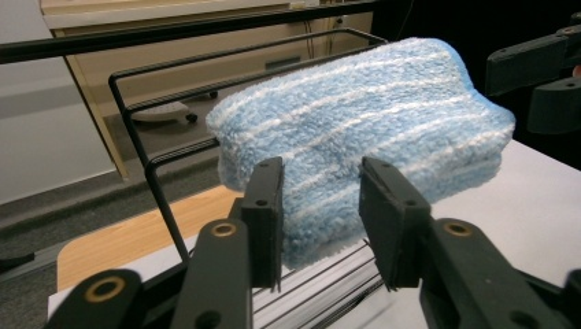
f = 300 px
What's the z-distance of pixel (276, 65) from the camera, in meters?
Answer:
1.565 m
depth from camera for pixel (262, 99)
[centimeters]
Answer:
14.2 cm
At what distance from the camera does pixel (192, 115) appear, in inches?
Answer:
70.9 in
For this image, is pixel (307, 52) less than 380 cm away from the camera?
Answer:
yes
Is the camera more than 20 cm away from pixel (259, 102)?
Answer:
no
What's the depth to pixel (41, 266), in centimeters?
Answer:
104.3 cm
